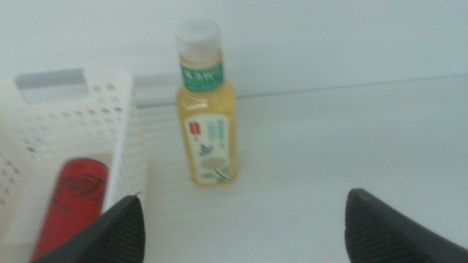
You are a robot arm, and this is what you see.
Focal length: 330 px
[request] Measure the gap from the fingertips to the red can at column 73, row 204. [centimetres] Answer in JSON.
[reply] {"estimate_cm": 27.6}
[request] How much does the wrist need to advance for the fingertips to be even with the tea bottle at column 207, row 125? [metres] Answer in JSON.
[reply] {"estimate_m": 0.202}
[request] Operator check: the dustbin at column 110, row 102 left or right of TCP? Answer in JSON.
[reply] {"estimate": "left"}
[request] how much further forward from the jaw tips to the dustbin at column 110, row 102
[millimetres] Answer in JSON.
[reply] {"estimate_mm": 262}
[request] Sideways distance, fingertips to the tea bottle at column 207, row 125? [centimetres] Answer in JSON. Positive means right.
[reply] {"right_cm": -3.0}
